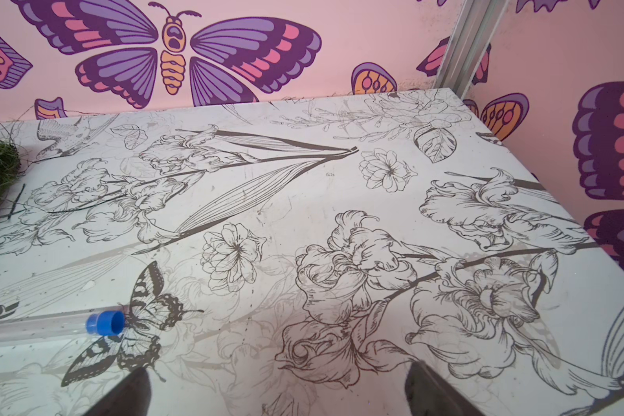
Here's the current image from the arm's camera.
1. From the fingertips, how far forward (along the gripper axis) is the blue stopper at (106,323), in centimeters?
7.1 cm ahead.
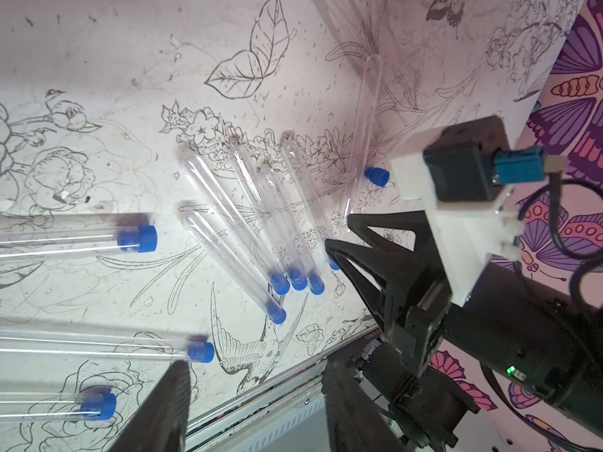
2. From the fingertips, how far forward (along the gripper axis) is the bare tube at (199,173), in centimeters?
11.6 cm ahead.
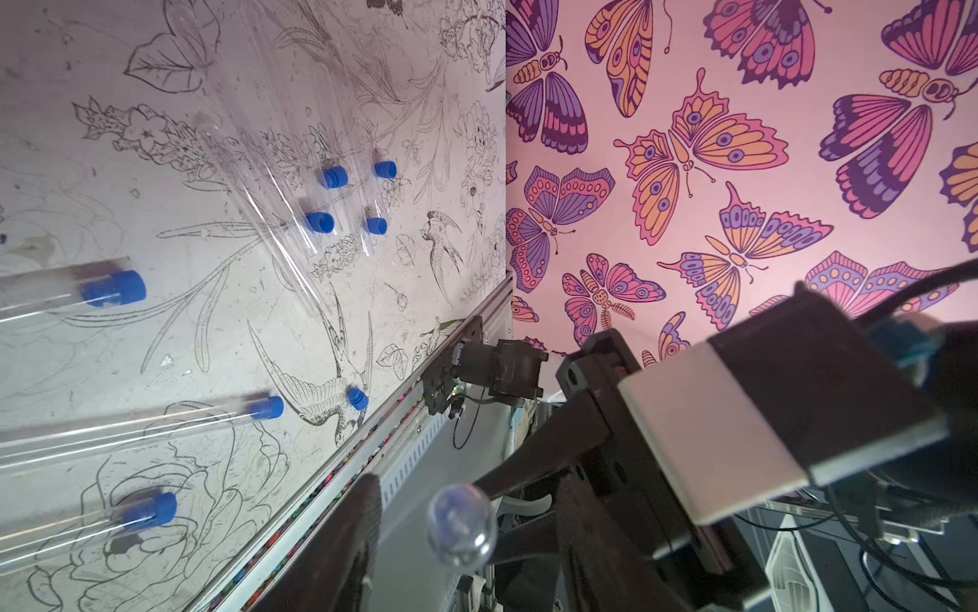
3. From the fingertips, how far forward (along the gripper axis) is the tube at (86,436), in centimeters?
6.4 cm ahead.
